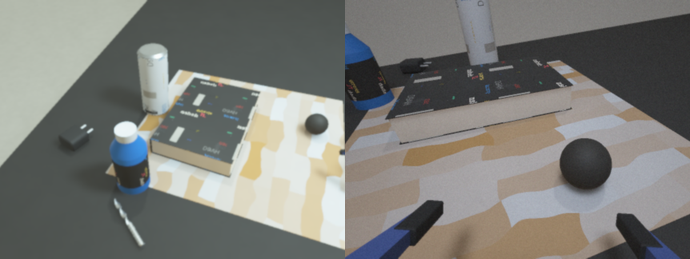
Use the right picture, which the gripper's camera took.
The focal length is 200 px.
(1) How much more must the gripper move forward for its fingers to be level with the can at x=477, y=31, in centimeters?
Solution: Approximately 25.6 cm.
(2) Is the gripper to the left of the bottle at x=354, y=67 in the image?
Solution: No.
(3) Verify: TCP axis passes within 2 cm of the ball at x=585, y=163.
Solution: No.
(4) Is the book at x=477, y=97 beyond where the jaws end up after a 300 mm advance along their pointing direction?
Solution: No.
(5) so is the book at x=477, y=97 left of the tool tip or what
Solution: Yes.
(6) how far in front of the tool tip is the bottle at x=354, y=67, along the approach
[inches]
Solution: The bottle at x=354, y=67: 7.3 in.
